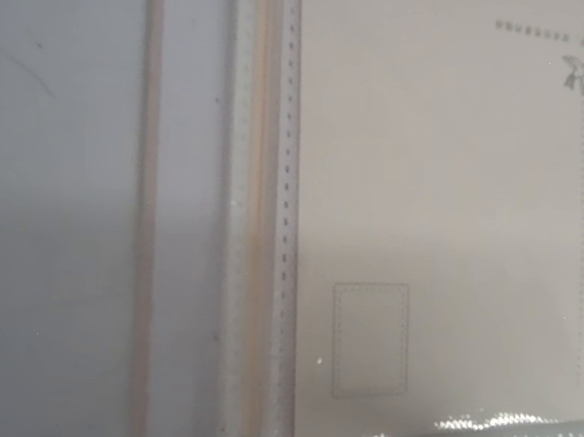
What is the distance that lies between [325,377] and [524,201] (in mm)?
57

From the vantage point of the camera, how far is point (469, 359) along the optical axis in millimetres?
104

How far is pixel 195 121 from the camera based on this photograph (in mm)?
103

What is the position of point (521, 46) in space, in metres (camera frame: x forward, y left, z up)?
(0.112, -0.052, 0.036)

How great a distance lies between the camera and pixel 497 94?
11.0 cm

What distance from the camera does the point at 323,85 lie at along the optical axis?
0.105 meters

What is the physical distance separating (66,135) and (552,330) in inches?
4.17

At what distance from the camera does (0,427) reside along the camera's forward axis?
9.3 centimetres

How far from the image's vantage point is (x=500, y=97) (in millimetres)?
110

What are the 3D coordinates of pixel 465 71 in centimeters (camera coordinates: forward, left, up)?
(10.9, -3.8, 2.9)

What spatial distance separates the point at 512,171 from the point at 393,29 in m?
0.038

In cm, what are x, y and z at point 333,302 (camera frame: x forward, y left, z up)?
(10.2, -0.9, -1.6)

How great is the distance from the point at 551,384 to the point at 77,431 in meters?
0.099

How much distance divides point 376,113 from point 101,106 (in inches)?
2.05

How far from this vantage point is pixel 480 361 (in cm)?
10.4

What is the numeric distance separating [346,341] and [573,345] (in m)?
0.054

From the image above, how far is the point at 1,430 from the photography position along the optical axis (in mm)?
93

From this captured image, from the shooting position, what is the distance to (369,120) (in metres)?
0.105
